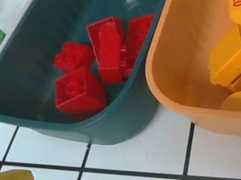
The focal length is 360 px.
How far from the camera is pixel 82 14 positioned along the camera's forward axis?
1.452 feet

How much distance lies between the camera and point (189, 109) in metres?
0.236

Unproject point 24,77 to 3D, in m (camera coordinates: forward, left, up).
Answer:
(0.387, 0.097, 0.014)

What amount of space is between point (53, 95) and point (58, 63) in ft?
0.115

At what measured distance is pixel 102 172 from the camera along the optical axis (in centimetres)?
32.5

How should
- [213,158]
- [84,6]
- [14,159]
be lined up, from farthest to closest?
[84,6]
[14,159]
[213,158]

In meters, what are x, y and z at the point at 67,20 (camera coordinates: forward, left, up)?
(0.428, 0.061, 0.083)

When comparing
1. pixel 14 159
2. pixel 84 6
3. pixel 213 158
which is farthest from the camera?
pixel 84 6

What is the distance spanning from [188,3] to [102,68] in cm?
10.0

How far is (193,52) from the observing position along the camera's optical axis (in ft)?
1.049

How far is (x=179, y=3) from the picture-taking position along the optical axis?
1.003 feet

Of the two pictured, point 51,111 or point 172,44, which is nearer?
point 172,44

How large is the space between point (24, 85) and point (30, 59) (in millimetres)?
29

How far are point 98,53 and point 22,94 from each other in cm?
8.6

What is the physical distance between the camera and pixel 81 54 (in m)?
0.385

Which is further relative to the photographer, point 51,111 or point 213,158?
point 51,111

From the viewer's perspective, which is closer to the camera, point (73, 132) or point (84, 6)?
point (73, 132)

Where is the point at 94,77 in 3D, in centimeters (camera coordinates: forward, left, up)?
(34.9, 2.4, 1.2)

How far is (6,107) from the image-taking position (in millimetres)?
358

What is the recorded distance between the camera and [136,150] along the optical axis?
31.8cm

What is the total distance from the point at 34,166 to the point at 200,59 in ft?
0.622

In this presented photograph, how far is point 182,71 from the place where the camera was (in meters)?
0.304

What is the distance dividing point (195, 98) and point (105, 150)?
0.312ft
